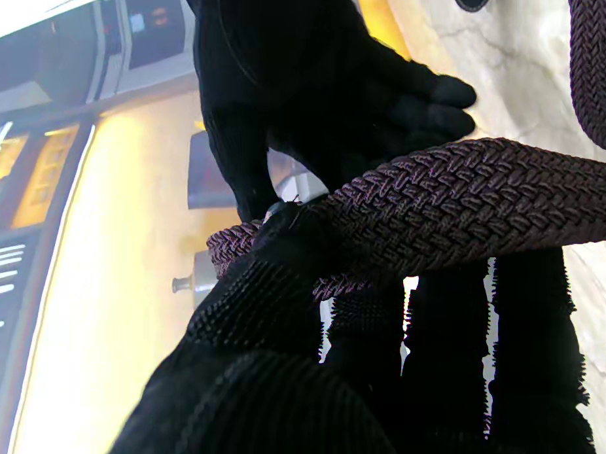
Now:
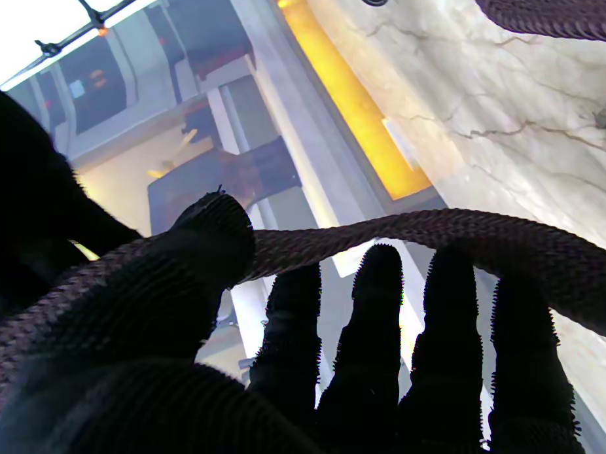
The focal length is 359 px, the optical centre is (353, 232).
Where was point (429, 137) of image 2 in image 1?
hidden
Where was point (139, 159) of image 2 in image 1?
[188, 107]
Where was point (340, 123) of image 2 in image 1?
hidden
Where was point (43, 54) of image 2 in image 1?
out of view
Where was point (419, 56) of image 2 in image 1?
[500, 72]
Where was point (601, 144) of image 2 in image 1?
out of view
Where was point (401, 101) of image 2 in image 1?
hidden
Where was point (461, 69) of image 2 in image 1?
[546, 97]
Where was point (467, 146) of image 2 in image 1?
hidden
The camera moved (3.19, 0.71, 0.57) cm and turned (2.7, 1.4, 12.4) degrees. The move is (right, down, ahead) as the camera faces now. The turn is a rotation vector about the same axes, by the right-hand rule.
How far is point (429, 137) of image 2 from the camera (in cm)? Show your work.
Same point in image 1: hidden, so can't triangulate
Depth by eye ≈ 43.4 cm
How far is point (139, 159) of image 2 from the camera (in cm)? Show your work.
Same point in image 1: (188, 107)
Lens distortion: small
With the camera's turn undone = (188, 107) rotated by (-2.7, -1.4, -12.4) degrees = (158, 163)
Parallax in x = 158 - 139 = 19 px
Pixels from centre = 158 - 353 = -195 px
Depth = (focal length * move right - pixels from centre * move ahead) / parallax = (359 * 3.19 - (-195) * 0.57) / 19 = (1145.21 - (-111.15)) / 19 = 1256.36 / 19 = 66.1 cm
